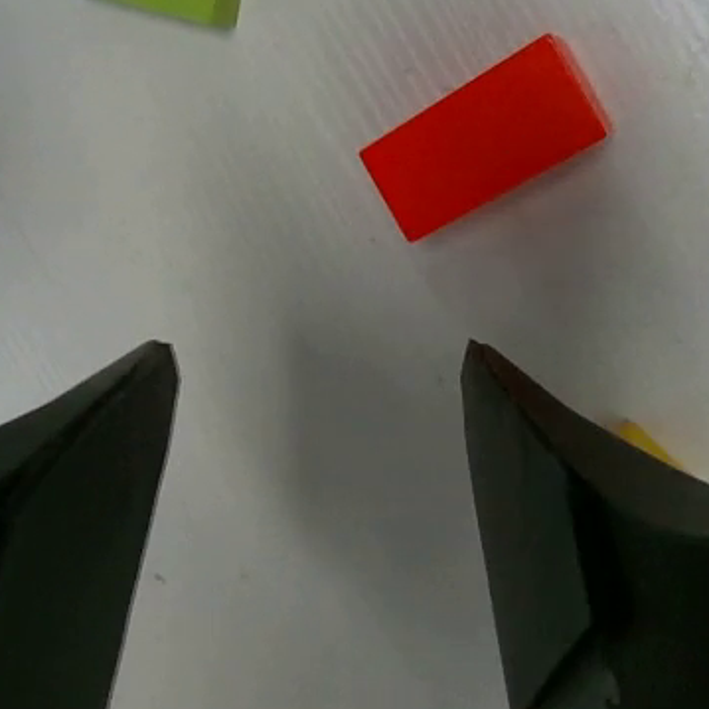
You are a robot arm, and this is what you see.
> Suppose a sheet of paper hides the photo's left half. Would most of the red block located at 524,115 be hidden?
no
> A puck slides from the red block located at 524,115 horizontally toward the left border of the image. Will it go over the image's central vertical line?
yes
